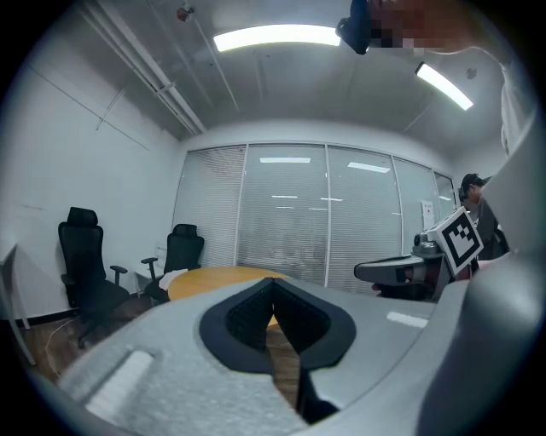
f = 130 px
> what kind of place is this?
It looks like an office or meeting room with white walls and ceiling lights.
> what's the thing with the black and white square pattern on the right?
It's a fiducial marker tag attached to a gripper-like device.
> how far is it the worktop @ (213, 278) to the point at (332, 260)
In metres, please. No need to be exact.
1.3
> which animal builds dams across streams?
a beaver
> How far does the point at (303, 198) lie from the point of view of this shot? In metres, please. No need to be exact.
1.6
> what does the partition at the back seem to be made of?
It seems to be glass panels in frames, with blinds behind them.
